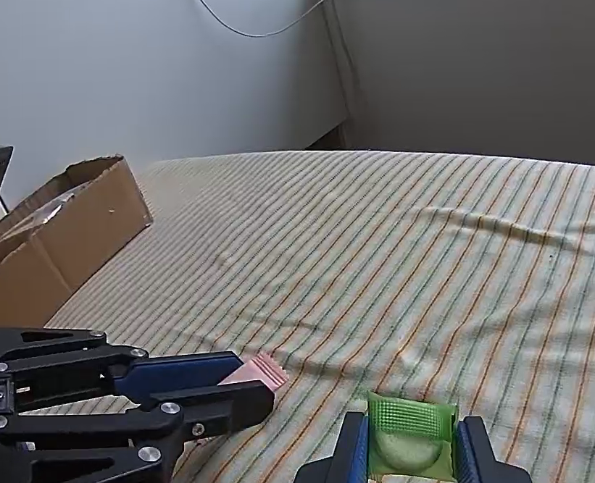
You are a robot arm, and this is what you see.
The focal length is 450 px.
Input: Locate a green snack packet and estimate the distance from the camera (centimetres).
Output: <411, 442>, 10.6 centimetres
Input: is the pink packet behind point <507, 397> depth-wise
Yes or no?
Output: Yes
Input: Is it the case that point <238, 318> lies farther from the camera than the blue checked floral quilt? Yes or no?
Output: No blue checked floral quilt in this image
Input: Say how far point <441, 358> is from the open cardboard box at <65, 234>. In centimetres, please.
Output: Approximately 27.9 centimetres
